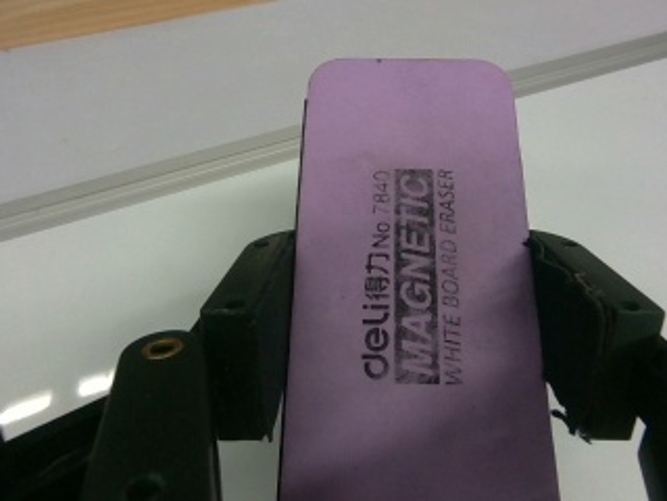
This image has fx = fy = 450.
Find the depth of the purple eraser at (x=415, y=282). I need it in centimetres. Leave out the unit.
8.5
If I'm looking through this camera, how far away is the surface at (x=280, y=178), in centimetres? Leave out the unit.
20.0
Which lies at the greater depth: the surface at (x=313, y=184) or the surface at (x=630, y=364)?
surface at (x=313, y=184)
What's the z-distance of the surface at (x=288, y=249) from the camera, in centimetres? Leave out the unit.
8.8
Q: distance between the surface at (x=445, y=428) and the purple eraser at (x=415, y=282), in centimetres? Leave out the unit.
2.6
